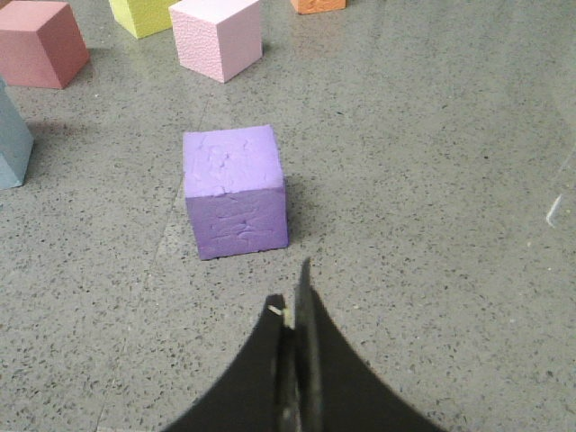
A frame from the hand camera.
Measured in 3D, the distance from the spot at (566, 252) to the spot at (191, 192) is 24.1 cm.
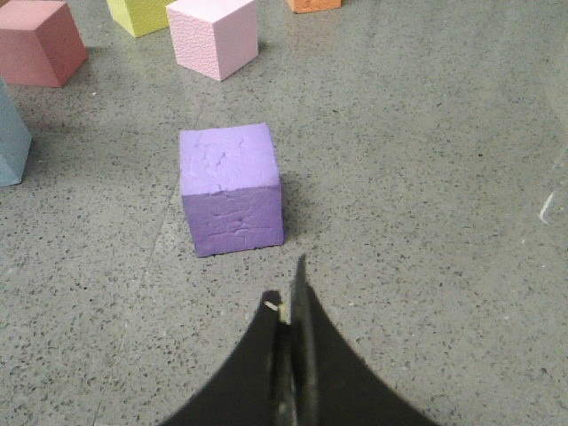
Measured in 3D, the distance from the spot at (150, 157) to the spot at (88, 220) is 7.4 cm.
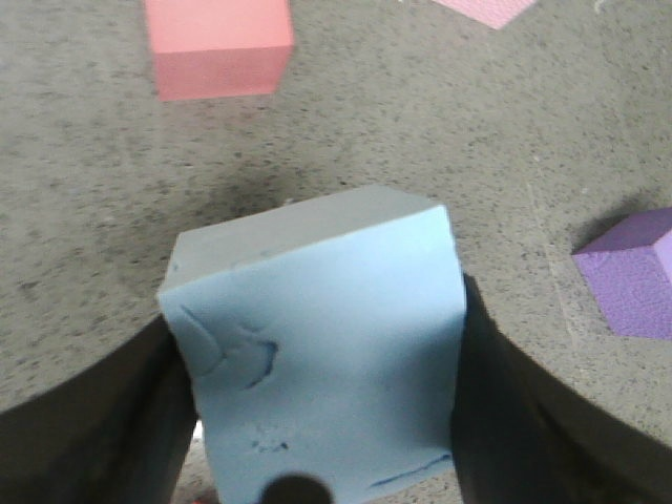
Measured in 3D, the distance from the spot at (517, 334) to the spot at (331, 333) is 24.1 cm.
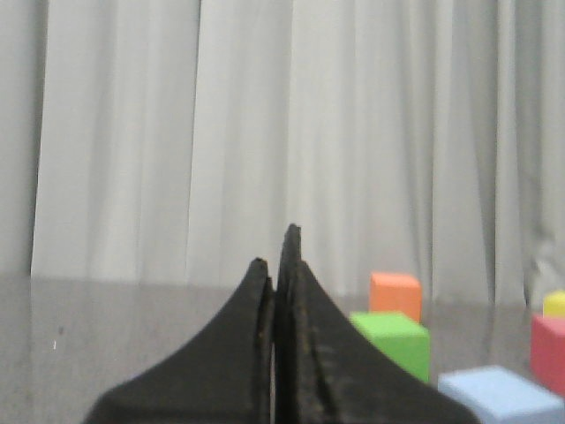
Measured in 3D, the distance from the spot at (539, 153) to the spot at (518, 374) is 44.1 cm.
